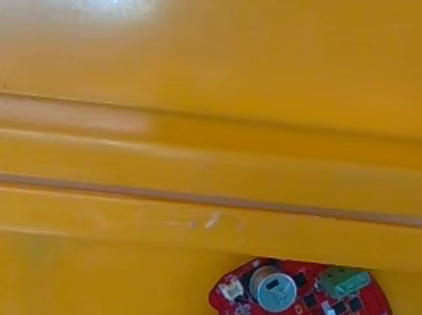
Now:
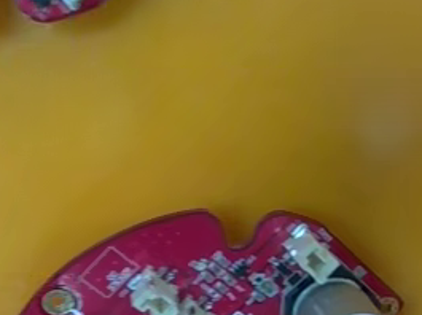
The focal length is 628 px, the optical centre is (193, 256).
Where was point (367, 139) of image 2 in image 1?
out of view
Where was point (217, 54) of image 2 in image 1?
out of view
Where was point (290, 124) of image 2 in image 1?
out of view
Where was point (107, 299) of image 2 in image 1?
out of view
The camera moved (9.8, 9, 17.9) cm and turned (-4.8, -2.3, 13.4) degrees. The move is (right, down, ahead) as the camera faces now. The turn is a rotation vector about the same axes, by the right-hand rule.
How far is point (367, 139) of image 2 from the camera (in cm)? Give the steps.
Same point in image 1: out of view, so can't triangulate
Depth by eye: about 12.9 cm
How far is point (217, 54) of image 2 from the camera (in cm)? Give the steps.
Same point in image 1: out of view, so can't triangulate
Depth by eye: about 12.2 cm
